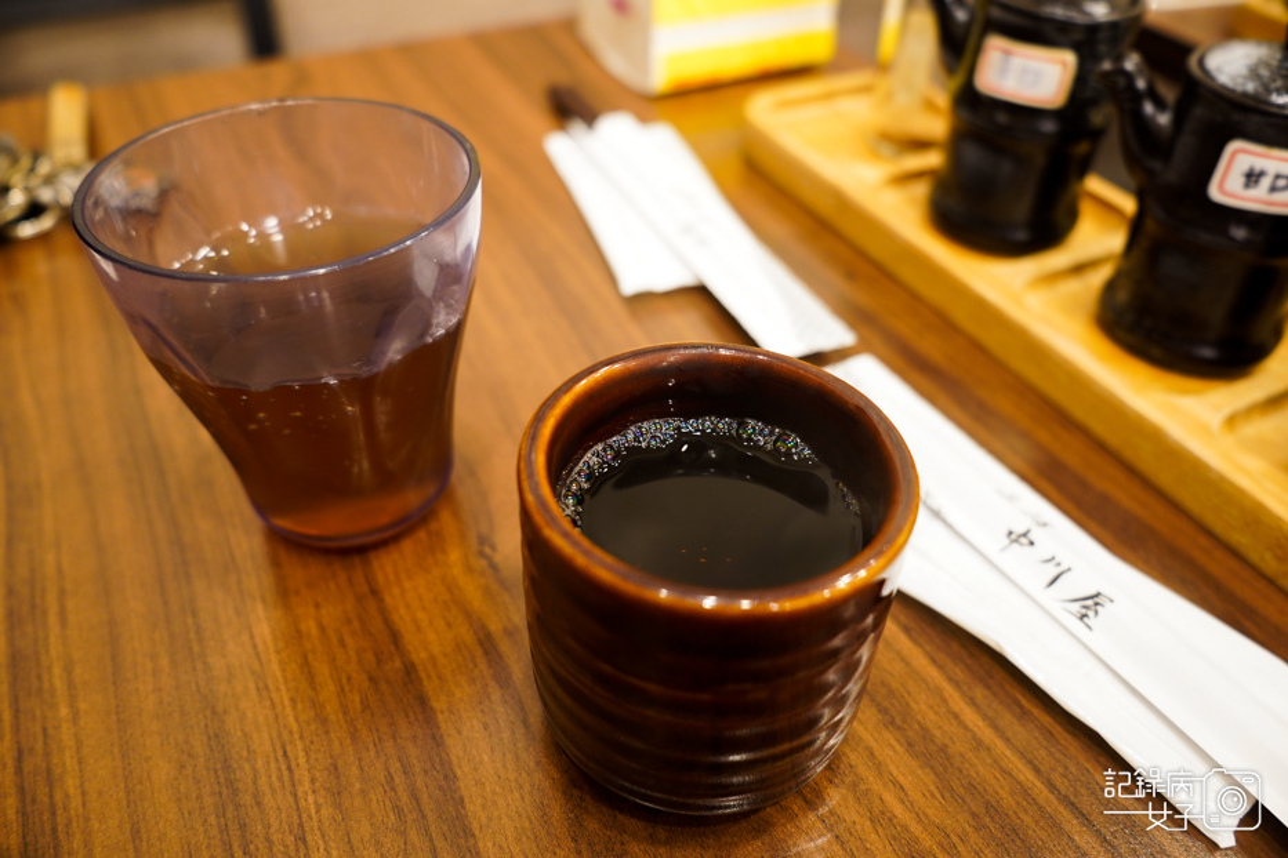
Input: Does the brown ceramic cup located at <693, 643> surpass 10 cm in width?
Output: Nope
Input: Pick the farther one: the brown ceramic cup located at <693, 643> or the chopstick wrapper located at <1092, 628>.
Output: The chopstick wrapper
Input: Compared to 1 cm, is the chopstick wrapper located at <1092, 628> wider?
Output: Yep
